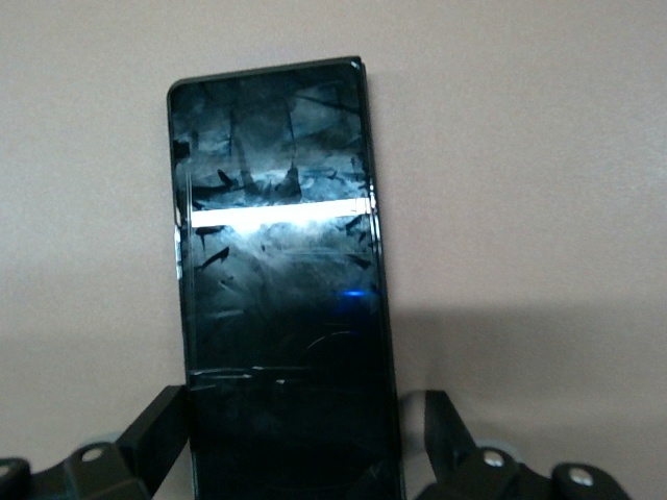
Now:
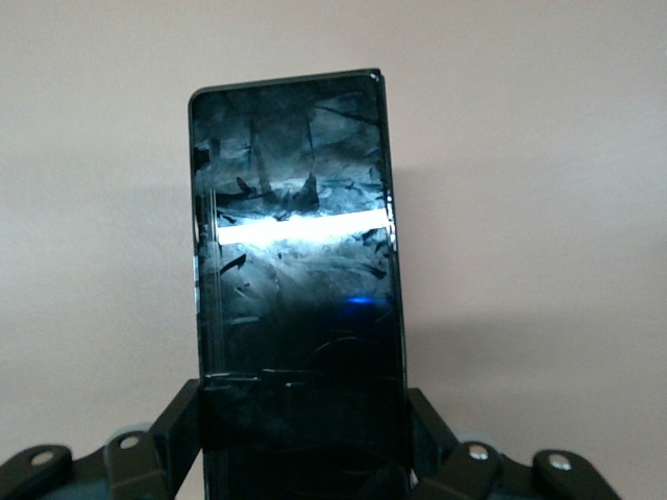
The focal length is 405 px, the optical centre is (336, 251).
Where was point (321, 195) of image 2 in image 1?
moved
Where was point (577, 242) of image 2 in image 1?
out of view
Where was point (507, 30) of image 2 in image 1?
out of view
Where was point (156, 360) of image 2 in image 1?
[105, 310]
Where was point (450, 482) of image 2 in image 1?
on the gripper
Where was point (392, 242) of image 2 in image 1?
moved
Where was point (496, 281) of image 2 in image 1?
[636, 199]
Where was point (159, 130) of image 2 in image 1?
out of view
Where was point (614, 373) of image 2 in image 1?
out of view
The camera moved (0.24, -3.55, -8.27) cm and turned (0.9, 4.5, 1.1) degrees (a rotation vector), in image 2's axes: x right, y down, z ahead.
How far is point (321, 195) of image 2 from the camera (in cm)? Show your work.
In image 1: it moved, so can't triangulate
Estimated depth ≈ 13.8 cm
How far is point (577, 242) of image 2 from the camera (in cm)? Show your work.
In image 1: out of view, so can't triangulate
Estimated depth ≈ 23.5 cm
